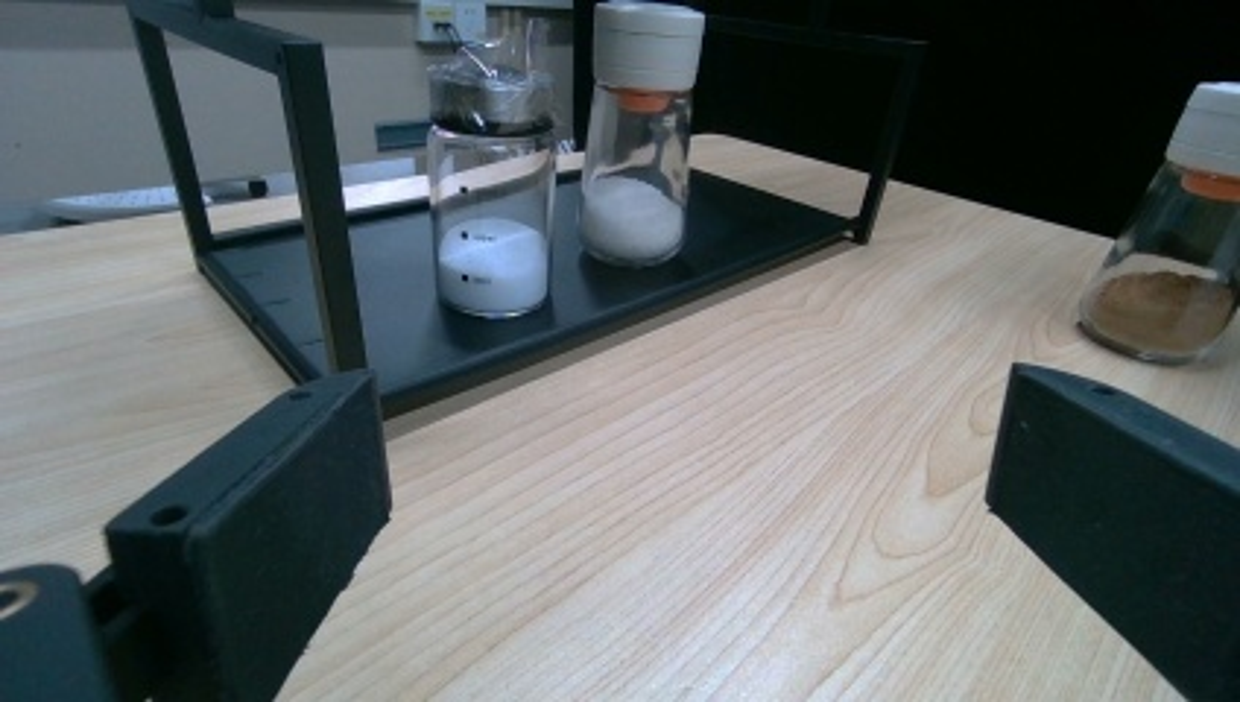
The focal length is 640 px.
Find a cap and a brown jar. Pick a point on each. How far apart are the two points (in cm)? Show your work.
Cap: pixel (647, 48), depth ≈ 37.2 cm
Brown jar: pixel (1180, 232), depth ≈ 36.1 cm
Offset in the image plane ≈ 32.3 cm
Depth offset = 37.2 − 36.1 = 1.1 cm
Distance = √(offset in the image plane² + depth offset²) = √(32.3² + 1.1²) = 32.3 cm
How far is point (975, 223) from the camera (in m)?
0.628
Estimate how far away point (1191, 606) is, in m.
0.071
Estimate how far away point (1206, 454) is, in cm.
6.9
